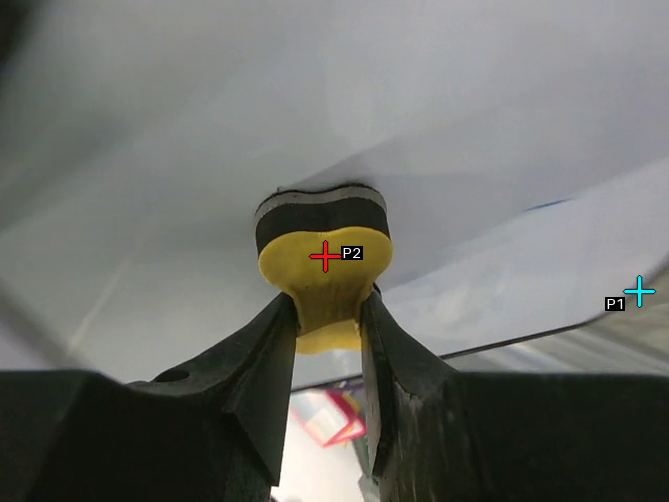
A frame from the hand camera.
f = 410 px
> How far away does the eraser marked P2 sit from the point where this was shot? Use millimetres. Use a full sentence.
The distance between the lens and the eraser marked P2 is 115 millimeters.
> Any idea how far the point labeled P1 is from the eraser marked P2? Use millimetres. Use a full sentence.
The estimated distance from the eraser marked P2 to the point labeled P1 is 248 millimeters.
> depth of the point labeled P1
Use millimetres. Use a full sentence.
The point labeled P1 appears at a camera distance of 264 millimeters.
